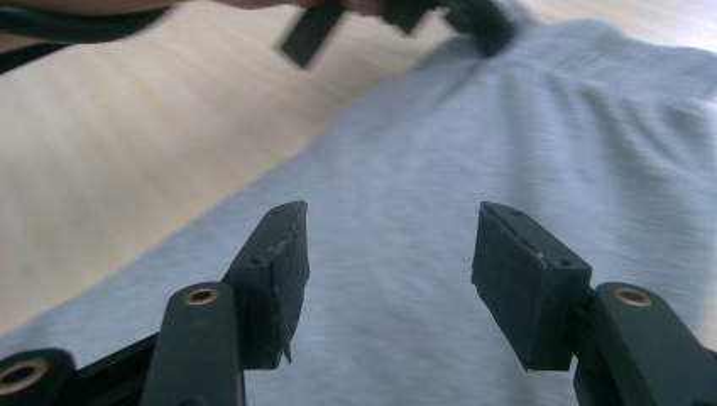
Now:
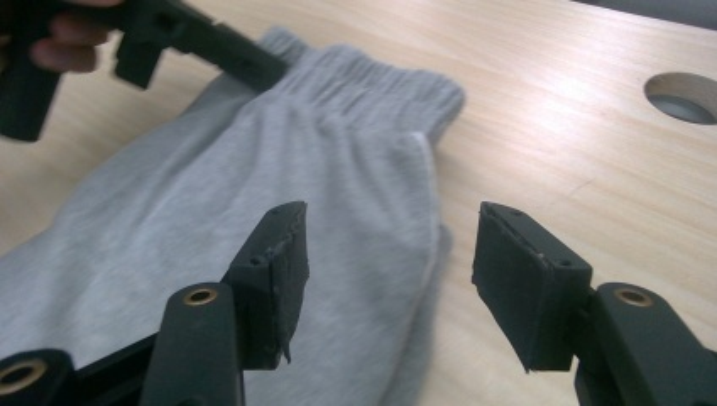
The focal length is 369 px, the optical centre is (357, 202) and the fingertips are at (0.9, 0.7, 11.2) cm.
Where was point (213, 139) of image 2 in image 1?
[456, 92]
